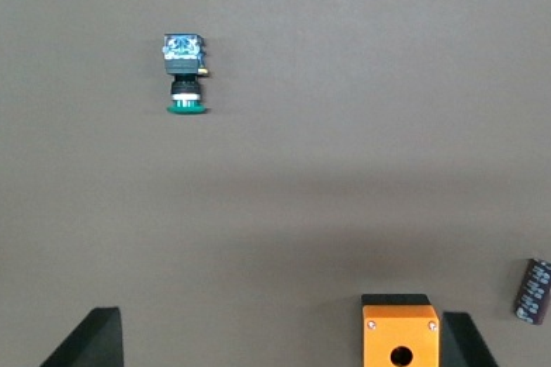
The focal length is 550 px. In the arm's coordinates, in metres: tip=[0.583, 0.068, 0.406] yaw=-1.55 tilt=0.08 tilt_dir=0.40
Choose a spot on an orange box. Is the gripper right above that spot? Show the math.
Orange box: pixel (401, 325)
Going straight down, the gripper lands at: (320, 166)
Error right in the image ≈ 0.079 m
Error up in the image ≈ -0.152 m
Image right, in the arm's axes = (cos(yaw), sin(yaw)) = (cos(-1.55), sin(-1.55)) = (0.021, -1.000)
Image up, in the arm's axes = (-sin(yaw), cos(yaw)) = (1.000, 0.021)
Move = error right × image right + error up × image up = 0.079 × (0.021, -1.000) + (-0.152) × (1.000, 0.021) = (-0.150, -0.082) m
Target = tip + move = (0.583, 0.068) + (-0.150, -0.082) = (0.433, -0.014) m
Distance to move = √((-0.150)² + (-0.082)²) = 0.171 m
Lined up (within 0.02 m)? 0.171 ≥ 0.02, so no
